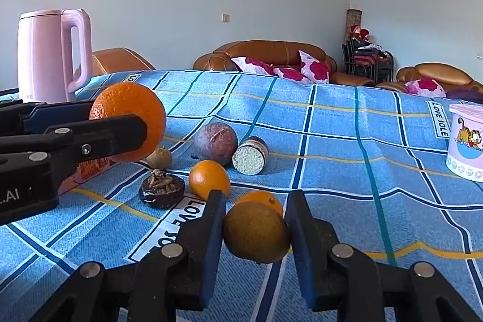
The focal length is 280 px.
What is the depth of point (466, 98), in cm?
257.1
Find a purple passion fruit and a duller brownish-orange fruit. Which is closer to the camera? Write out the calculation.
Purple passion fruit: at (215, 143), depth ~ 27.5 cm
Duller brownish-orange fruit: at (256, 232), depth ~ 9.8 cm
Compare the depths: 9.8 < 27.5
Closer: duller brownish-orange fruit
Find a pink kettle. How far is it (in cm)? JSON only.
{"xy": [51, 55], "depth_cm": 42.4}
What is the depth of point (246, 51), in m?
2.81
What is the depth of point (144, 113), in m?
0.14
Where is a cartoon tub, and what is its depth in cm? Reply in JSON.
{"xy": [480, 149], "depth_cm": 25.0}
